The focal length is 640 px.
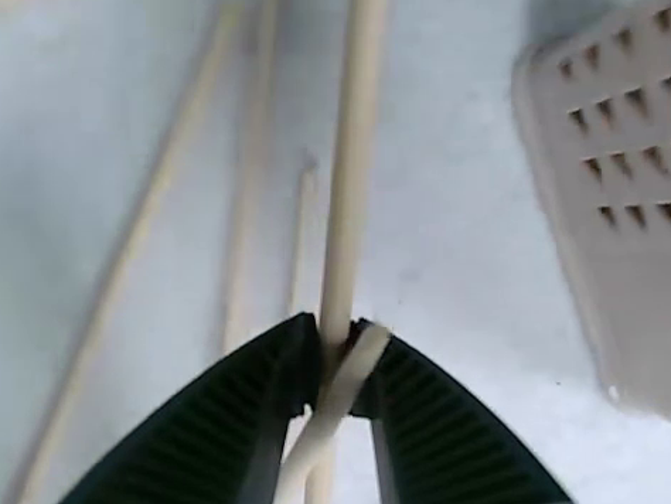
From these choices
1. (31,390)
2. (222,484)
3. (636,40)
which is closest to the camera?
(222,484)

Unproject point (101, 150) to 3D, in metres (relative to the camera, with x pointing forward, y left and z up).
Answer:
(0.215, 0.078, 0.034)

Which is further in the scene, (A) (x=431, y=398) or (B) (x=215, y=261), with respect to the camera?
(B) (x=215, y=261)

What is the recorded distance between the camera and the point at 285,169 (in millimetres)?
227

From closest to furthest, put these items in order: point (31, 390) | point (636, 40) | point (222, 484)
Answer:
1. point (222, 484)
2. point (636, 40)
3. point (31, 390)

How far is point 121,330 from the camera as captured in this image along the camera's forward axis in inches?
8.68

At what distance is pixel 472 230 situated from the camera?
0.24 metres

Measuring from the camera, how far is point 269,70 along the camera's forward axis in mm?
223

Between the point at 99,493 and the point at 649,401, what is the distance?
8.03 inches

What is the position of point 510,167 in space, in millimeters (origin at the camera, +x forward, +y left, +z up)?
(240, -66, 32)

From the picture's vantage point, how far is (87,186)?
216 mm

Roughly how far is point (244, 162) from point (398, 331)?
8.3 centimetres

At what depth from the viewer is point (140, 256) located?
0.722ft

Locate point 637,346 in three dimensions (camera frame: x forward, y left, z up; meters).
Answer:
(0.221, -0.104, -0.032)

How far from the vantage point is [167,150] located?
219 millimetres

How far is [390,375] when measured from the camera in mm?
117

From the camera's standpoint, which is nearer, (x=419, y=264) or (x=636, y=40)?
(x=636, y=40)

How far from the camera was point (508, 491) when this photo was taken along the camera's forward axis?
0.09 m

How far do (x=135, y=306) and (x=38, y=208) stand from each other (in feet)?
0.15

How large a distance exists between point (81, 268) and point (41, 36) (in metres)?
0.08

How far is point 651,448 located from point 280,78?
0.20 m

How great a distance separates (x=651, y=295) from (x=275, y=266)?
12.4cm

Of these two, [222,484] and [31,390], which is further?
[31,390]
